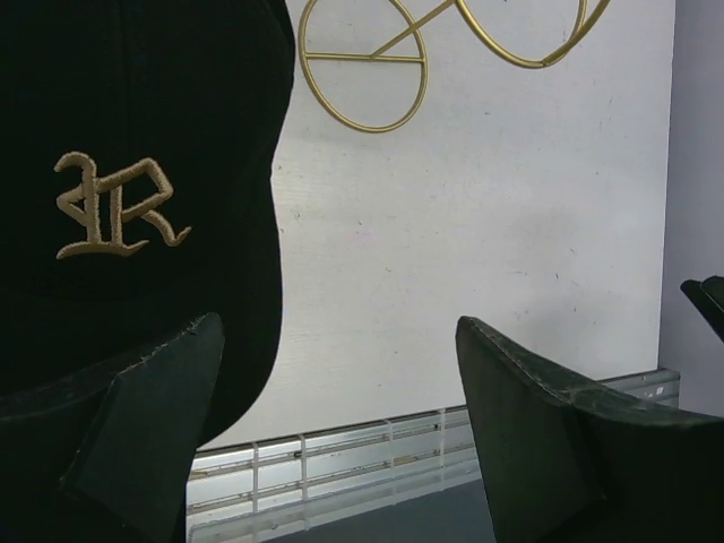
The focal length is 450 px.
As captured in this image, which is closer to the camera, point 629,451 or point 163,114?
point 629,451

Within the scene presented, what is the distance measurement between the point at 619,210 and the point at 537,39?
279mm

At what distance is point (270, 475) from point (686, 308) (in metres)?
0.726

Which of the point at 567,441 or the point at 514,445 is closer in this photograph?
the point at 567,441

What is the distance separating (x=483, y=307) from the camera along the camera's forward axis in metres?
0.529

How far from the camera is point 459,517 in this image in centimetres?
52.9

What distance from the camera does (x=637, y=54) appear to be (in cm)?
65.9

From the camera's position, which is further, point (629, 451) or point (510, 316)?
point (510, 316)

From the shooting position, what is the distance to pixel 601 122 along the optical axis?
2.048ft

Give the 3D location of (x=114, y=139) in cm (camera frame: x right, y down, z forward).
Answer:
(-7.3, -4.2, 13.5)

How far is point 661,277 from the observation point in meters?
0.722

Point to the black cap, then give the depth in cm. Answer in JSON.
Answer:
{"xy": [137, 170], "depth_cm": 14.3}

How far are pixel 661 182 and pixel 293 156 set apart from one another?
631mm

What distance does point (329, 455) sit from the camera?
17.22 inches

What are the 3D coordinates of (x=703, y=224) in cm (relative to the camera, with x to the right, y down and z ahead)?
(56.9, -8.3, 71.4)

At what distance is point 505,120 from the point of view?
1.740 ft

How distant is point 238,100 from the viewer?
0.161 meters

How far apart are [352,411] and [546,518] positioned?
1.248ft
